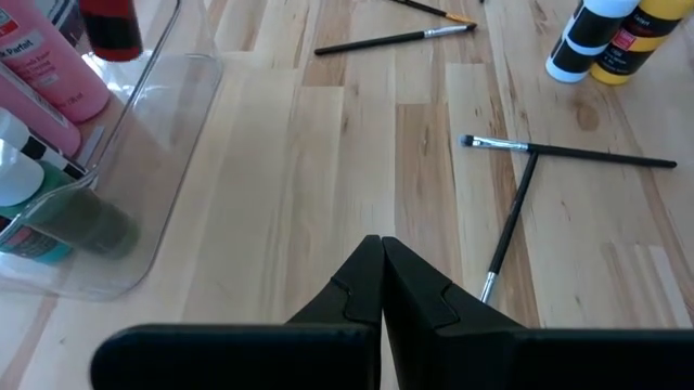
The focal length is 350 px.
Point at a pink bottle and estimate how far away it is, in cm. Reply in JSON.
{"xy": [37, 53], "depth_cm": 24.7}
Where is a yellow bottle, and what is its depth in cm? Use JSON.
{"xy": [654, 20], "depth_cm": 24.4}
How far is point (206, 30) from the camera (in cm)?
35.2
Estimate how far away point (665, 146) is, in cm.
26.4
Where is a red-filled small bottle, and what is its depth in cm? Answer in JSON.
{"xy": [110, 15], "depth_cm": 23.5}
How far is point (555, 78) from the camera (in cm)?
29.9
